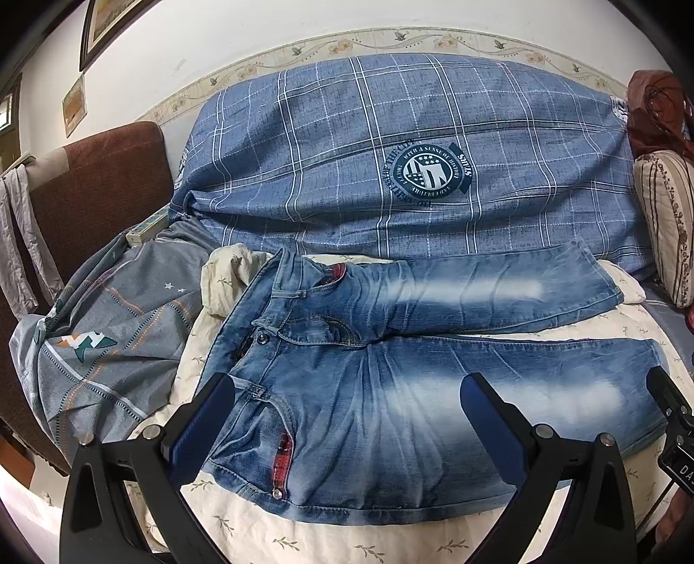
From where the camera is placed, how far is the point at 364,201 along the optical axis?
1.360 ft

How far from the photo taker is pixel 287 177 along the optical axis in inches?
18.75

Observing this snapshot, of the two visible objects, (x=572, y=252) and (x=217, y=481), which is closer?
(x=217, y=481)

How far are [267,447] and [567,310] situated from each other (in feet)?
1.347

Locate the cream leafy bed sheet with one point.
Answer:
[347,539]

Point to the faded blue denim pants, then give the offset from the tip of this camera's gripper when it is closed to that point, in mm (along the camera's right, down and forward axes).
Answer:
(390, 369), offset (49, 43, 152)

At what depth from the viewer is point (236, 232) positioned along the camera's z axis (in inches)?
19.21

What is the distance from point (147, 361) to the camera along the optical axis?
0.288 meters

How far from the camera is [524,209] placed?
0.374 m

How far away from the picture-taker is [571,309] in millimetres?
282

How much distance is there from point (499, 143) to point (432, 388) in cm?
44.7

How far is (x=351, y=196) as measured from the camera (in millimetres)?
413

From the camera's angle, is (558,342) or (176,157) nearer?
(558,342)

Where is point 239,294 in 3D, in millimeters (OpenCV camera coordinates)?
(-164, -6, 389)

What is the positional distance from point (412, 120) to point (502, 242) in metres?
0.271

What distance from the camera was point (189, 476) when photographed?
0.060 m

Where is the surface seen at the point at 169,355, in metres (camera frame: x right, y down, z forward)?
(-0.251, 0.080, 0.315)

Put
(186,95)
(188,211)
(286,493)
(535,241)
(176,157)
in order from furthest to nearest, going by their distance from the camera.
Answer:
1. (176,157)
2. (186,95)
3. (188,211)
4. (535,241)
5. (286,493)

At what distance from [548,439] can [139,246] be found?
64.2 cm
